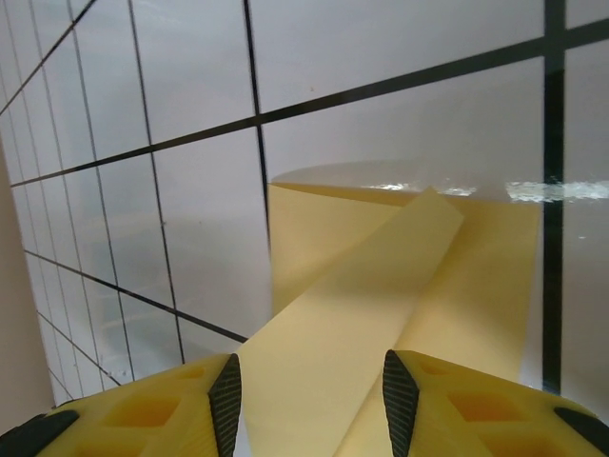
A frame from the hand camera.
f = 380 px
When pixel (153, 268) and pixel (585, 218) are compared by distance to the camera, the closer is pixel (585, 218).
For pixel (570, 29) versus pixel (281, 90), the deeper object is pixel (281, 90).
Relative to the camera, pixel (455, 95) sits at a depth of 9.5 cm.
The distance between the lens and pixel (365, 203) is 11.9 cm.
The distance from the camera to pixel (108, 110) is 25.4 cm.
